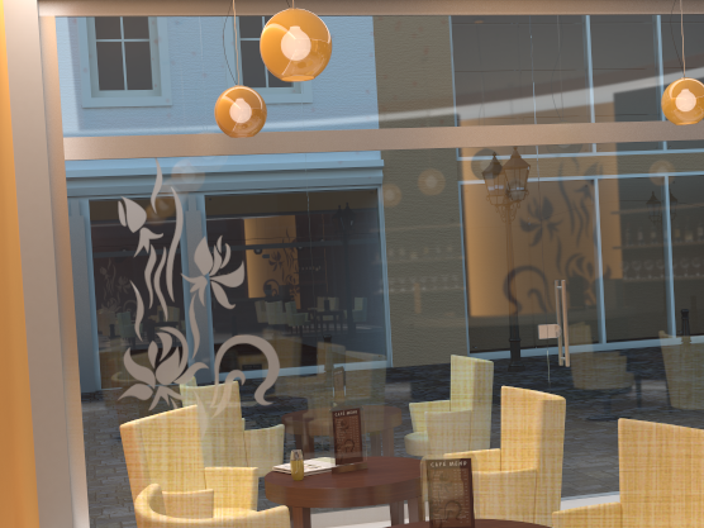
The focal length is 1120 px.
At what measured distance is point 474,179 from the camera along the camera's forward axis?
25.3 feet

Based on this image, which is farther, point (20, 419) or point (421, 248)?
point (421, 248)

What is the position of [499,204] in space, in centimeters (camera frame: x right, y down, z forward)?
(102, -41, 777)

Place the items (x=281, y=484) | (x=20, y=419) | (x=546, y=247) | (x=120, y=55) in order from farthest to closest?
(x=546, y=247) → (x=120, y=55) → (x=20, y=419) → (x=281, y=484)

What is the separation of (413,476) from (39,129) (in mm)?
3306

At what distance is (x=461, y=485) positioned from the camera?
4027 millimetres

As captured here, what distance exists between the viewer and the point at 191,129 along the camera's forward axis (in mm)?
7307

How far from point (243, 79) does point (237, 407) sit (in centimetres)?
214

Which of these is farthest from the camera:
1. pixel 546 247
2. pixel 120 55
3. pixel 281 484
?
pixel 546 247

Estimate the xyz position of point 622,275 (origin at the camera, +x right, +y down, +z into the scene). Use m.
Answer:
(1.92, 0.08, 7.96)

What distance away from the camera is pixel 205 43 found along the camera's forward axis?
7.34 m

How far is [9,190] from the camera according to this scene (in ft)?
20.9

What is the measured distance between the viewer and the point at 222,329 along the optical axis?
24.0ft

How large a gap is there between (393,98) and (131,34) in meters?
1.76

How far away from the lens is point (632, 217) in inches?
315

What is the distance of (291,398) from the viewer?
7.41 m

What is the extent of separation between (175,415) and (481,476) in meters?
1.72

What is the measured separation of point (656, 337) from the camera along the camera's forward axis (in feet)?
26.3

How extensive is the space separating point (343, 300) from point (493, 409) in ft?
4.27

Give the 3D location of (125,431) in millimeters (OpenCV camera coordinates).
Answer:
(-1113, 824, 5517)

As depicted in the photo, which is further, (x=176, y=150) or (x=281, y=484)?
(x=176, y=150)

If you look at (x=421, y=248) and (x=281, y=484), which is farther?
(x=421, y=248)

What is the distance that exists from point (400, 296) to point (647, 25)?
265 cm
